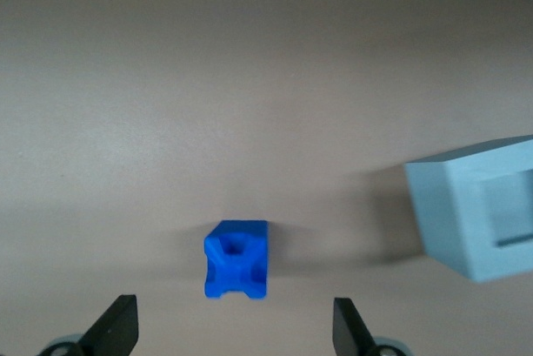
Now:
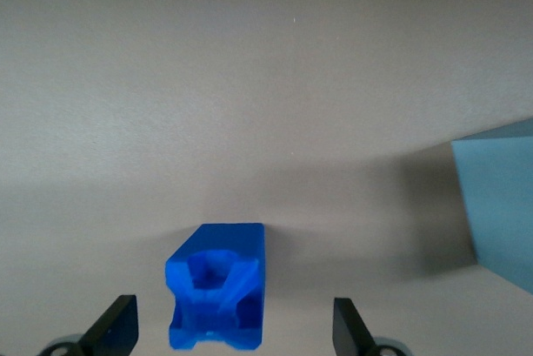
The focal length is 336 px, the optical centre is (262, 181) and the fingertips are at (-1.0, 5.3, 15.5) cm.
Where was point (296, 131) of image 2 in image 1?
[293, 154]
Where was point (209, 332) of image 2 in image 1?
[232, 285]
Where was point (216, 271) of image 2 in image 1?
[236, 247]
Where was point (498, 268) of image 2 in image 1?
[442, 259]
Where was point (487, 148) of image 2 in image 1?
[430, 170]
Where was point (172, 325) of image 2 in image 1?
[207, 280]
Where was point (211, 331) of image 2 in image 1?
[234, 284]
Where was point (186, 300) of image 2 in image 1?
[218, 263]
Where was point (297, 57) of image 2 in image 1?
[294, 101]
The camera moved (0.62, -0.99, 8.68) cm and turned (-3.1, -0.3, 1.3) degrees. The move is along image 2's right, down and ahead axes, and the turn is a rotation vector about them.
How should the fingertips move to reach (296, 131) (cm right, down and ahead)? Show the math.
Match in image 1: (293, 154)
Lens distortion: small
With the camera's turn undone = (293, 154) rotated by (3.1, 0.3, -1.3) degrees = (294, 135)
Shift in y = 135 - 131 = 4 px, too small to triangulate
Depth by eye ≈ 23.3 cm
Right of the camera = (x - centre x) · depth / focal length = (296 - 262) · 23.3 / 336 = 2.4 cm
Down from the camera = (y - centre y) · depth / focal length = (131 - 181) · 23.3 / 336 = -3.5 cm
Offset = (right, down, depth) - fingertips = (2.4, -3.5, 23.3) - (-1.0, 5.3, 15.5) = (3.4, -8.8, 7.8) cm
If I closed now, would that point be between the fingertips? no
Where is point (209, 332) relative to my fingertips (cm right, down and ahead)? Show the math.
Match in image 1: (232, 285)
Lens distortion: small
With the camera's turn undone = (232, 285) rotated by (3.1, 0.3, -1.3) degrees = (236, 266)
Shift in y = 266 - 332 = -66 px
Pixels from centre = 266 - 181 = 85 px
Depth = (focal length · move down - pixels from centre · move ahead) / shift = (336 · (-0.99) - 85 · 8.68) / (-66) = (-332.64 - 737.8) / (-66) = -1070.44 / (-66) = 16.2 cm
Right of the camera = (x - centre x) · depth / focal length = (209 - 262) · 16.2 / 336 = -2.6 cm
Down from the camera = (y - centre y) · depth / focal length = (332 - 181) · 16.2 / 336 = 7.3 cm
Offset = (right, down, depth) - fingertips = (-2.6, 7.3, 16.2) - (-1.0, 5.3, 15.5) = (-1.6, 2.0, 0.7) cm
If I closed now, would that point be between the fingertips? no
